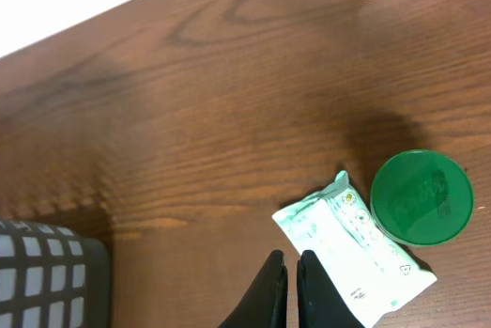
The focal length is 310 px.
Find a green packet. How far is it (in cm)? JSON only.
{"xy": [327, 224], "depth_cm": 27.4}
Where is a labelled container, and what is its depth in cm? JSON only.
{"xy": [47, 265], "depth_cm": 27.4}
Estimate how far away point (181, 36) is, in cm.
41.1
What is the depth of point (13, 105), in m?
0.474
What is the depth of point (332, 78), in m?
0.335
